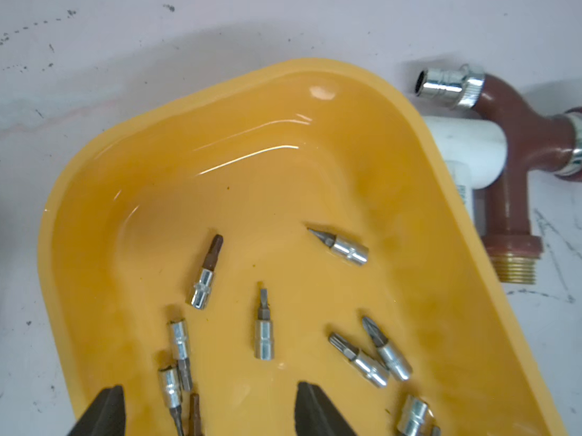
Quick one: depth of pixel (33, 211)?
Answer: ~179 mm
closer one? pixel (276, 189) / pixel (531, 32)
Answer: pixel (276, 189)
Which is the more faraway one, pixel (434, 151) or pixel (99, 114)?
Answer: pixel (99, 114)
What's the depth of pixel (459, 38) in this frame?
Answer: ~244 mm
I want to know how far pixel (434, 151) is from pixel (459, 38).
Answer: ~126 mm
